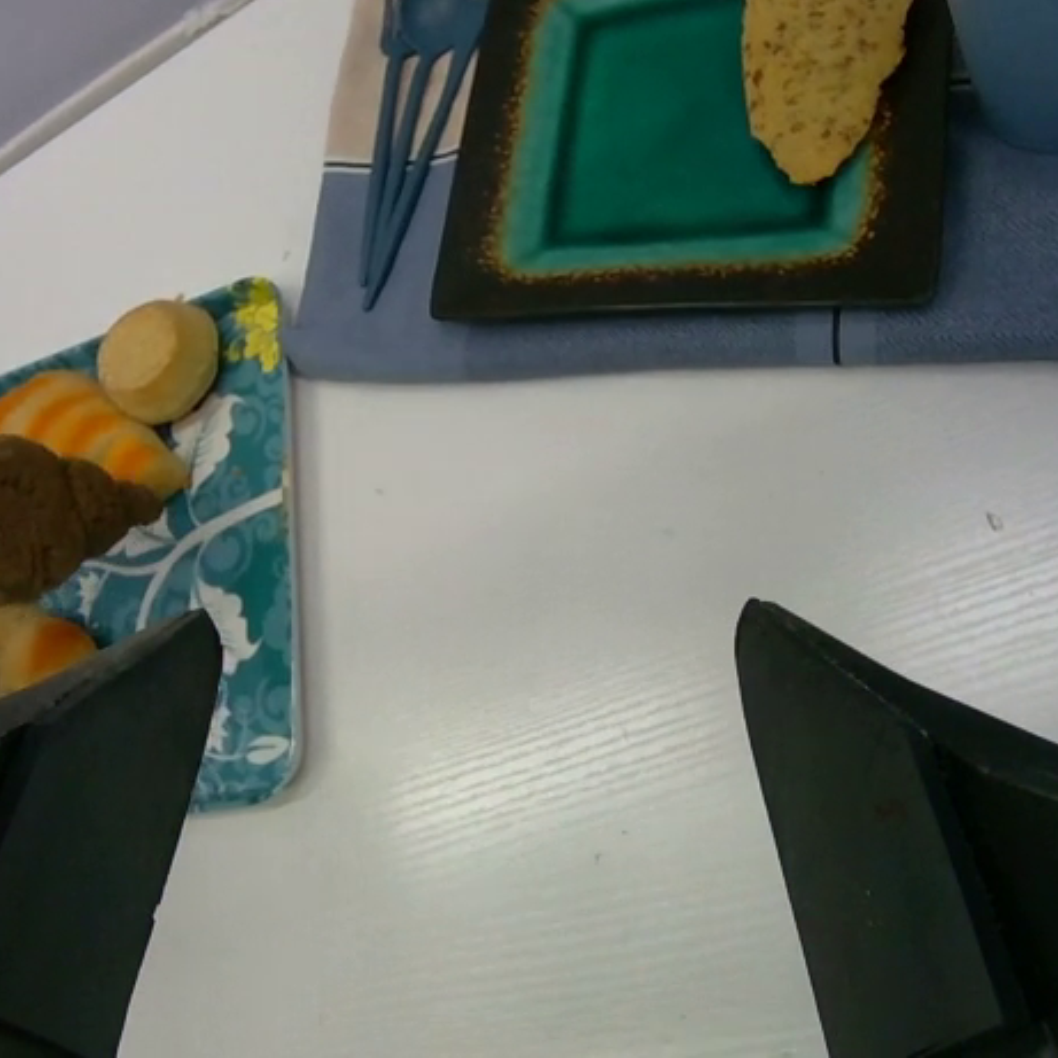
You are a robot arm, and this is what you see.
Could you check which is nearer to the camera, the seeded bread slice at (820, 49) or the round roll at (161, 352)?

the seeded bread slice

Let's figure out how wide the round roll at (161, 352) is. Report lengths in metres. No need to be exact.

roughly 0.07 metres

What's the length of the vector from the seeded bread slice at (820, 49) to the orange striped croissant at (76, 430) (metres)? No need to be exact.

roughly 0.38 metres

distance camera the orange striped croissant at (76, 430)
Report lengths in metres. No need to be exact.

roughly 0.46 metres

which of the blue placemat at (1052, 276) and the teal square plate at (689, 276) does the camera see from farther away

the teal square plate

